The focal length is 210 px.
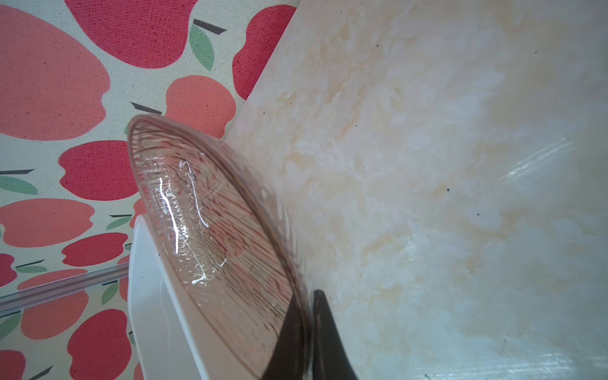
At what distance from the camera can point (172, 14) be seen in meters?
0.288

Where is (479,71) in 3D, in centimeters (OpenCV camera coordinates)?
(16.2, -9.8, 20.0)

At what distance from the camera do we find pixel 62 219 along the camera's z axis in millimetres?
475

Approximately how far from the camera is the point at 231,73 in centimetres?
39.2

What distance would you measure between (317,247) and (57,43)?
1.364 feet

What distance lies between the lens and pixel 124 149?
41.2 centimetres

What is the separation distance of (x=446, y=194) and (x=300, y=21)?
31.4 cm

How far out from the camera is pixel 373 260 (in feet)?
0.900

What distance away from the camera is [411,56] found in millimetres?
237

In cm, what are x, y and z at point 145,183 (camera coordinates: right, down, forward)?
(-11.1, 0.1, 14.5)

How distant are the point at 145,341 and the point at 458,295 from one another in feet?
1.616

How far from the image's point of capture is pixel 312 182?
1.088 feet

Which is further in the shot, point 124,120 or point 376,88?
point 124,120

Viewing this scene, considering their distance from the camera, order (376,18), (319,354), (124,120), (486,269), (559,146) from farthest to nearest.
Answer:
(124,120), (376,18), (486,269), (559,146), (319,354)

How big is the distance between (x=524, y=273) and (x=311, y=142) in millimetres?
269

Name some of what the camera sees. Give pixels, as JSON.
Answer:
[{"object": "translucent brown plate", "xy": [214, 246]}]

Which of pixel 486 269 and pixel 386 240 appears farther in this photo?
pixel 386 240

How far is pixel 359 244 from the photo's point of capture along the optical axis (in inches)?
11.27
